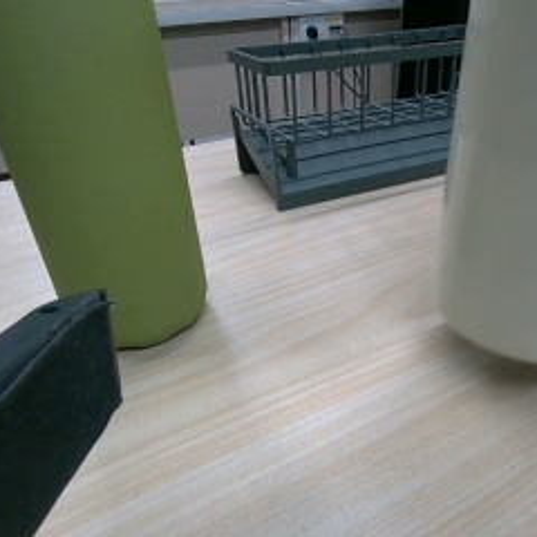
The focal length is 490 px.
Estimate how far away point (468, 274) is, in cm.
17.7
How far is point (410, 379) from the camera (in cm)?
20.8
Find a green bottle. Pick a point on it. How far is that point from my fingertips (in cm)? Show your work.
Where the fingertips would meet: pixel (354, 301), depth ≈ 11.4 cm
Green bottle: pixel (63, 57), depth ≈ 16.3 cm
Ahead = object depth − fingertip depth = 16.3 − 11.4 = 4.9 cm
Right of the fingertips ≈ -9.4 cm
Down from the fingertips ≈ -7.9 cm
Straight-line distance = √(ahead² + right² + down²) = √(4.9² + (-9.4)² + (-7.9)²) = 13.2 cm
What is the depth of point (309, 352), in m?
0.226
